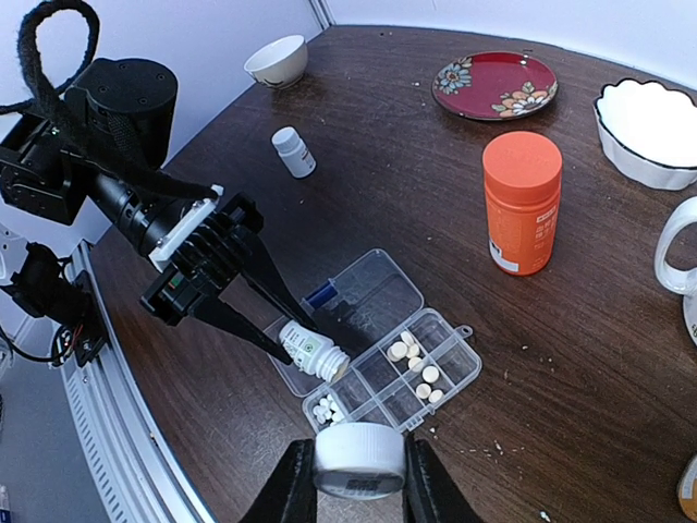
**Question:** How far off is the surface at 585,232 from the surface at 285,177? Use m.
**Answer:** 0.344 metres

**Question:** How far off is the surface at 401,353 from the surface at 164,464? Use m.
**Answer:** 0.257 metres

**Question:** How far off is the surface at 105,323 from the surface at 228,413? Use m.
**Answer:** 0.279 metres

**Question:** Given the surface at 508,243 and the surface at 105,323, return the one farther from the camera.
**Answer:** the surface at 105,323

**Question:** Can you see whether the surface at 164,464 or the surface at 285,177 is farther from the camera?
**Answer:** the surface at 285,177

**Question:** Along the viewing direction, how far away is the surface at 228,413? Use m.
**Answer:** 0.301 metres

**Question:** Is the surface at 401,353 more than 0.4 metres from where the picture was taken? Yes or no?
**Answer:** no

